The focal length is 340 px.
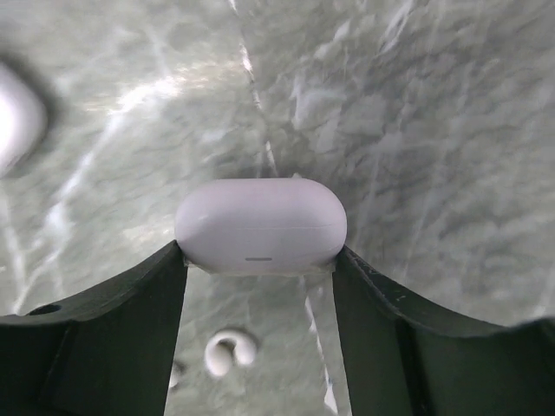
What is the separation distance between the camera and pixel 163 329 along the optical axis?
11.2 cm

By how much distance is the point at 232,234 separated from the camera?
0.128 metres

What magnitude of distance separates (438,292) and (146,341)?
0.147 metres

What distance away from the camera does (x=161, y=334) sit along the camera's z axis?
0.111 m

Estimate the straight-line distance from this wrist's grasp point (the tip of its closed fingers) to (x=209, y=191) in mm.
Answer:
37

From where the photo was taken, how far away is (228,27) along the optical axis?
139 millimetres

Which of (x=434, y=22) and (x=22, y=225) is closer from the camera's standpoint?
(x=434, y=22)

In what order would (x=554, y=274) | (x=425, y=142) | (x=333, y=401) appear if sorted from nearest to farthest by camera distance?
1. (x=425, y=142)
2. (x=554, y=274)
3. (x=333, y=401)

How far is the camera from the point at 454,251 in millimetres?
170

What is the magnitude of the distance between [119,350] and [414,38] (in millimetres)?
153

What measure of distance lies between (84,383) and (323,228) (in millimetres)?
87

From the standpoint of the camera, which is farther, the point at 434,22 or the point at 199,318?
the point at 199,318

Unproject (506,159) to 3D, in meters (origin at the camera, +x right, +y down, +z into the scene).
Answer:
(0.105, -0.023, 0.154)

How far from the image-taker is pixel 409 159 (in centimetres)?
15.5

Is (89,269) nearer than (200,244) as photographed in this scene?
No

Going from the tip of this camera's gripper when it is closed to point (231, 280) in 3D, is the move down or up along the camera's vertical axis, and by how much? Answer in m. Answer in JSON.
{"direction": "down", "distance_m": 0.019}

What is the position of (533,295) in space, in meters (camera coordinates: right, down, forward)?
(0.136, 0.045, 0.177)

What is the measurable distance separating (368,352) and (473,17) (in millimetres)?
136

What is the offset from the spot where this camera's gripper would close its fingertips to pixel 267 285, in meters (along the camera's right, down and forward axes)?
(0.001, 0.022, 0.030)

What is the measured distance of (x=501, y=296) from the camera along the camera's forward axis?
0.584 ft

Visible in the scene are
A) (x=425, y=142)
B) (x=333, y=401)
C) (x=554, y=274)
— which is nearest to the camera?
(x=425, y=142)

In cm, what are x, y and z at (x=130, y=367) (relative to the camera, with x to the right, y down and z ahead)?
(-3.8, 4.1, 8.7)

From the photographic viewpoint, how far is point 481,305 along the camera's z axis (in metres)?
0.180

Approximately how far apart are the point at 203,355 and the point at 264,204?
11.7 centimetres

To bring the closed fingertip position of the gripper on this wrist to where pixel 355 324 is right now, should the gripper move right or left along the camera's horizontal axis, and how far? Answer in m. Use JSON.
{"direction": "right", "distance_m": 0.030}

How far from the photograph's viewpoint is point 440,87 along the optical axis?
145 mm

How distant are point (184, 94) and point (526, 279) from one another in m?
0.193
